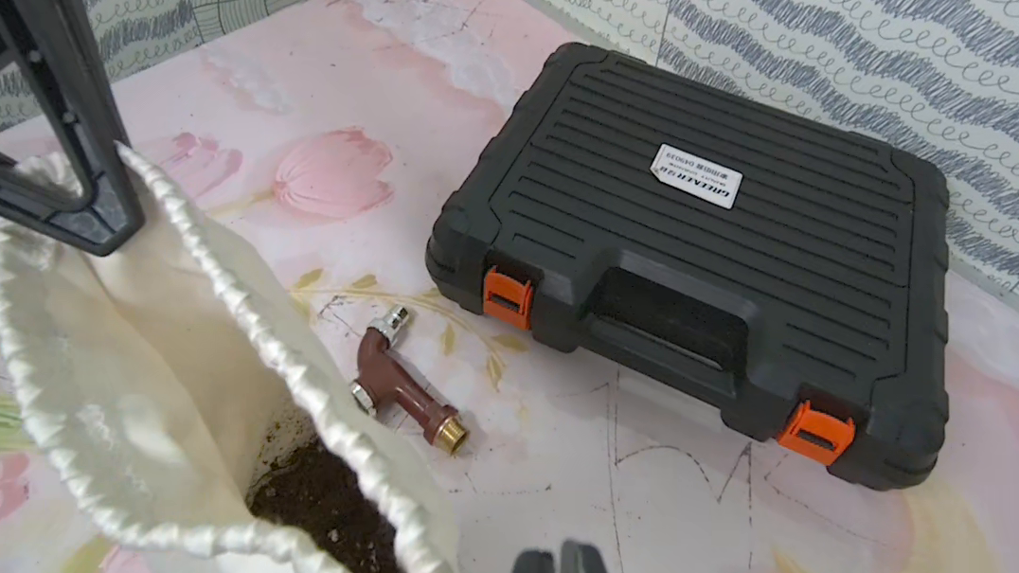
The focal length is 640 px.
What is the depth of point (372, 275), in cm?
52.4
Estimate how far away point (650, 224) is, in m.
0.48
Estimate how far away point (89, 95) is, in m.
0.17
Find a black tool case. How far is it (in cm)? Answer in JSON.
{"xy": [688, 232], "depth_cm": 47.9}
